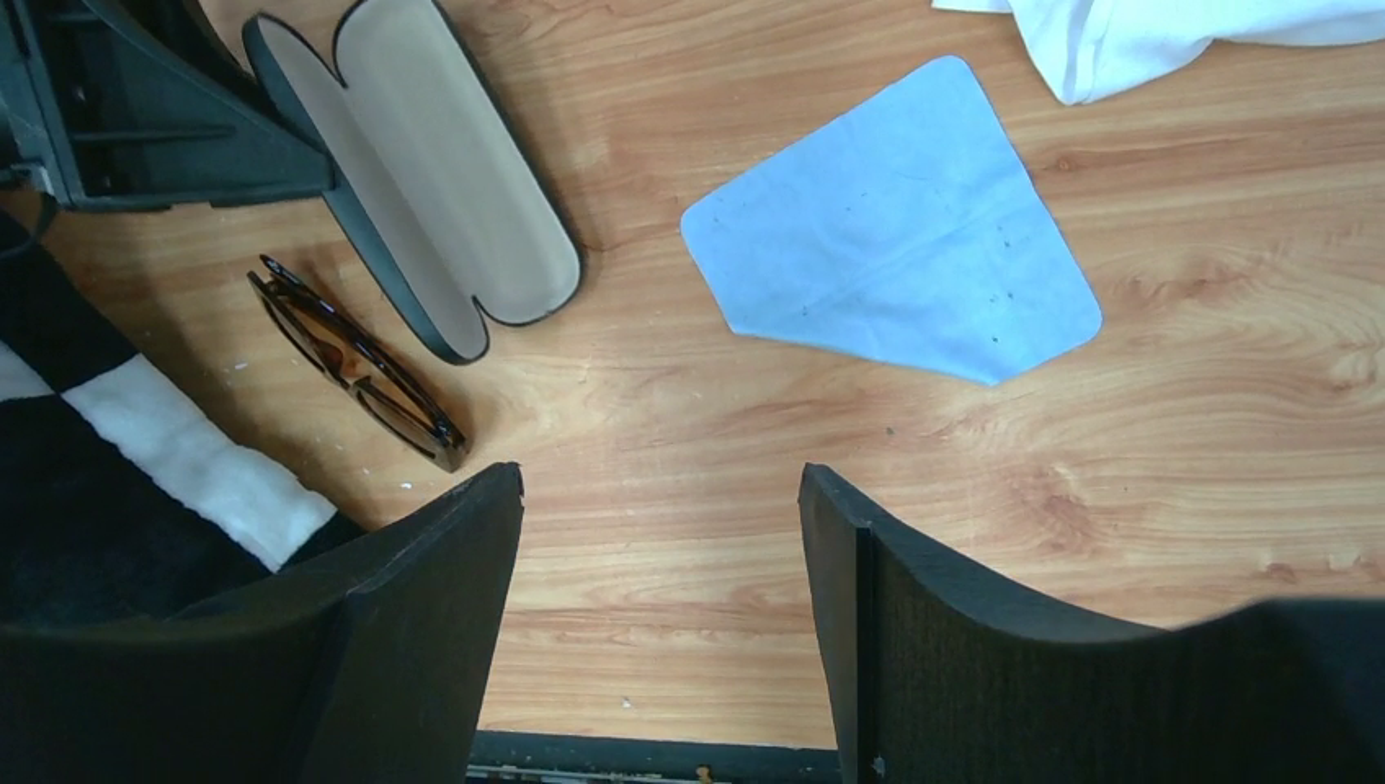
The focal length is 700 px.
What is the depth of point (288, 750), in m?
0.063
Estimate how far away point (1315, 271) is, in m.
0.267
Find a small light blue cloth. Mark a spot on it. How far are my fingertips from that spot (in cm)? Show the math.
Where the fingertips would meet: pixel (658, 480), depth: about 14.9 cm
Small light blue cloth: pixel (877, 245), depth: about 30.7 cm
Ahead = object depth - fingertip depth = 30.7 - 14.9 = 15.8 cm
Right of the fingertips: about 9.0 cm
Down from the fingertips: about -8.2 cm
Straight-line distance = sqrt(ahead^2 + right^2 + down^2) = sqrt(15.8^2 + 9.0^2 + (-8.2)^2) = 19.9 cm
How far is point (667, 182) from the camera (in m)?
0.329
